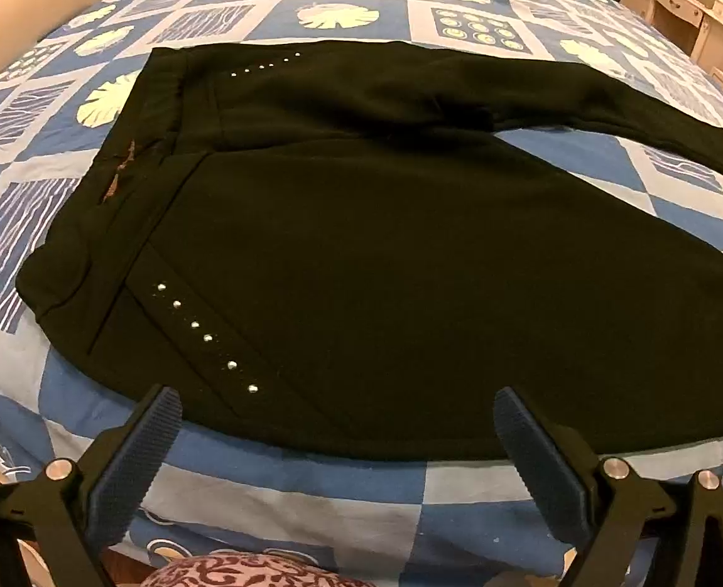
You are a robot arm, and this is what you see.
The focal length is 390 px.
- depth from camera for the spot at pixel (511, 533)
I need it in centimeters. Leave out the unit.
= 15.0
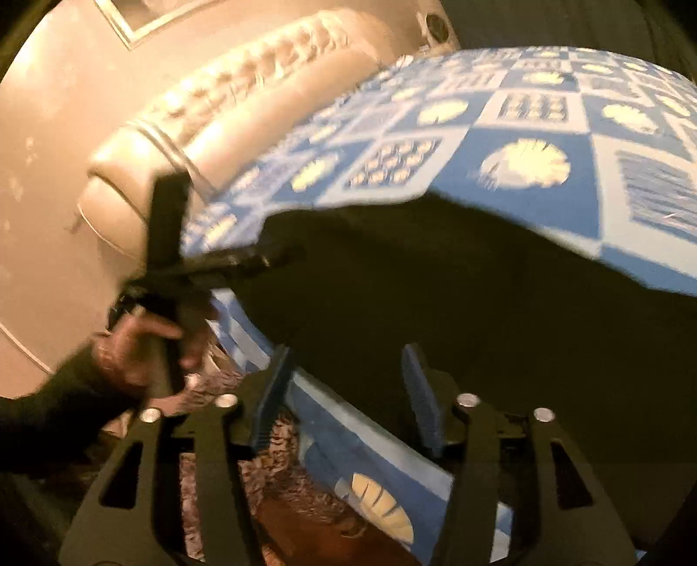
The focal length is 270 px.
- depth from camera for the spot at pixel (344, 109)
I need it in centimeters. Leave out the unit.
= 95.2
